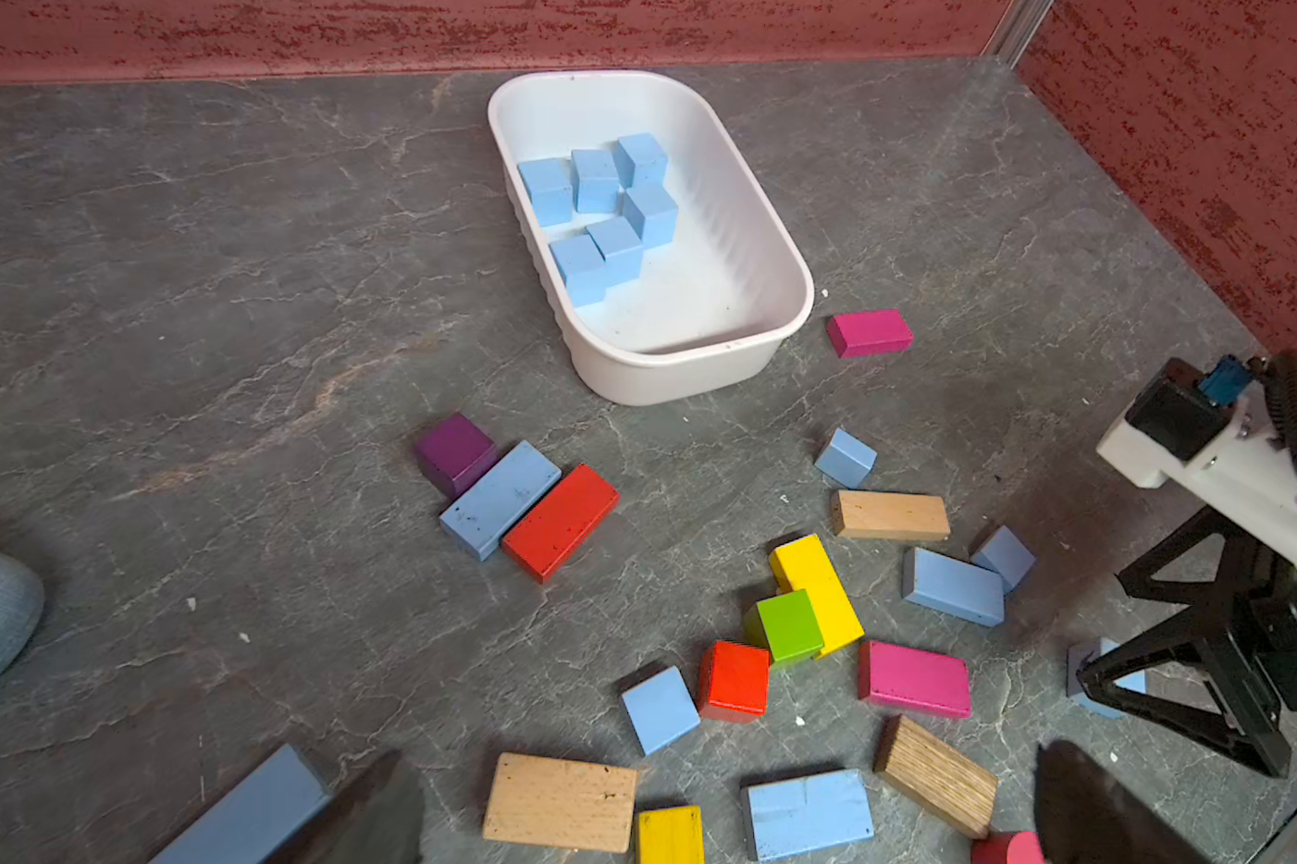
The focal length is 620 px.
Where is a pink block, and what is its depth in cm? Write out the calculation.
Pixel: (905, 676)
Opposite edges: (859, 668), (969, 691)
Span in the image = √((969 − 859)² + (691 − 668)²) = 112 px
Actual span ≈ 6.5 cm
Distance = focal length × actual span ÷ span in the image = 620 × 6.5 ÷ 112 = 36.0 cm
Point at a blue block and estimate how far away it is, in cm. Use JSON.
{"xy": [269, 804], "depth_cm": 24.9}
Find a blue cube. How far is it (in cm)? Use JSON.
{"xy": [547, 176], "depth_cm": 44.0}
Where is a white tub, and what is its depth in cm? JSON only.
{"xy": [683, 329], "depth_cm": 44.4}
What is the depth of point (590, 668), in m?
0.32
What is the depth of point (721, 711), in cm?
30.5
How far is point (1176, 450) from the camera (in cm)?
27.1
